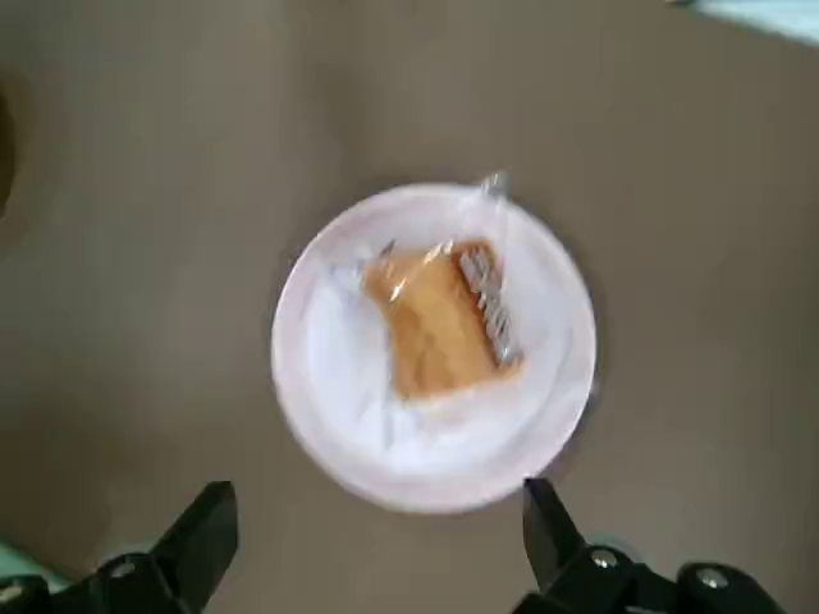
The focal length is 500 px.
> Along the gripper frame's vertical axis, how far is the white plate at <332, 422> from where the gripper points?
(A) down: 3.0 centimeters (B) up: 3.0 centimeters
A
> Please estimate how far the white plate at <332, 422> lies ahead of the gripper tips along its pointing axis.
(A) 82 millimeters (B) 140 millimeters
B
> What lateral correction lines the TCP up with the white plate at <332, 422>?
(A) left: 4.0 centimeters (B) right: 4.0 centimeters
A
